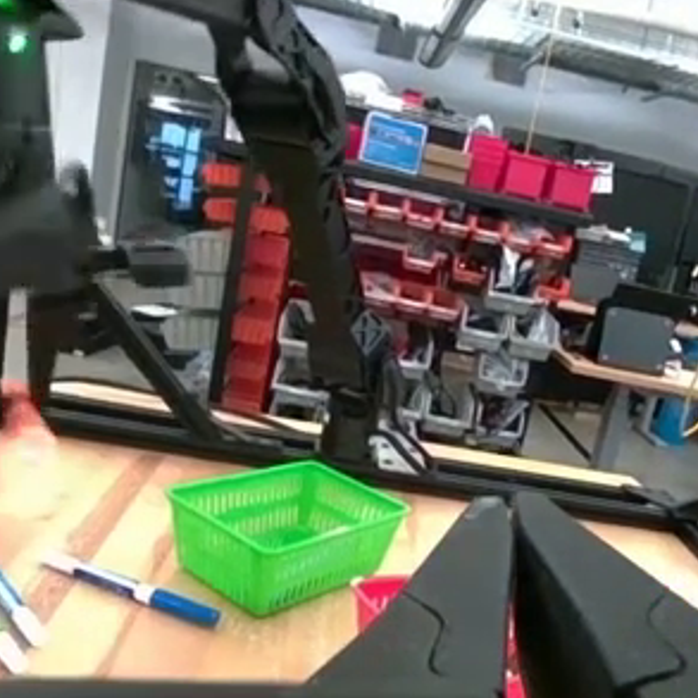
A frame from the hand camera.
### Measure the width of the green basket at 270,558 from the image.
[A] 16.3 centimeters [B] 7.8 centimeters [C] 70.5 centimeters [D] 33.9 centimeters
[A]

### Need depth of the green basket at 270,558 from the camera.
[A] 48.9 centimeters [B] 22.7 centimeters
[A]

